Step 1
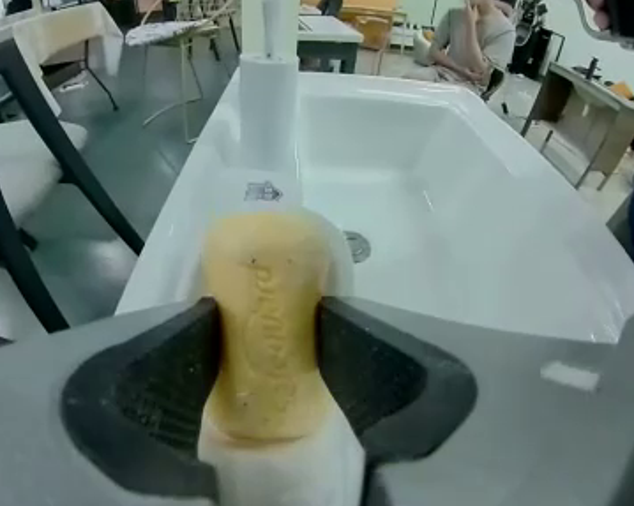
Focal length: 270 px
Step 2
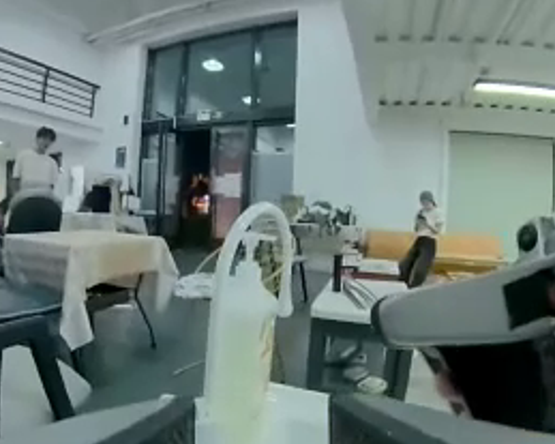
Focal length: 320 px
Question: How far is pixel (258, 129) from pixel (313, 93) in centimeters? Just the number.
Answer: 108.9

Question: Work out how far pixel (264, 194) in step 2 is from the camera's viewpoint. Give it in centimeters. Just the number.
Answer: 524.5

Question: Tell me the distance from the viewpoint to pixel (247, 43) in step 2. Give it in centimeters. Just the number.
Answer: 527.2

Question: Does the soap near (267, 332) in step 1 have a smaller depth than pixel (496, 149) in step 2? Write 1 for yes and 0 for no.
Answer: 1

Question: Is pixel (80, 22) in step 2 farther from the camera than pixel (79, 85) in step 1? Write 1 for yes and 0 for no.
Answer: 1

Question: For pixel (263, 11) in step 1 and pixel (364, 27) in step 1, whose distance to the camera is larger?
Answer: pixel (364, 27) in step 1

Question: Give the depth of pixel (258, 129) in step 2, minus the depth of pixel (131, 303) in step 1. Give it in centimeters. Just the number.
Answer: 514.4

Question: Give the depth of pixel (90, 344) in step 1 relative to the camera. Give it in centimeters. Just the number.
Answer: 6.2

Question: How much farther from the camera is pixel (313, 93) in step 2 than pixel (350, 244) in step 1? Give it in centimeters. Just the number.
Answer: 438.9

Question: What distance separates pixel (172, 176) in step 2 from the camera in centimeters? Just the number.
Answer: 561.3

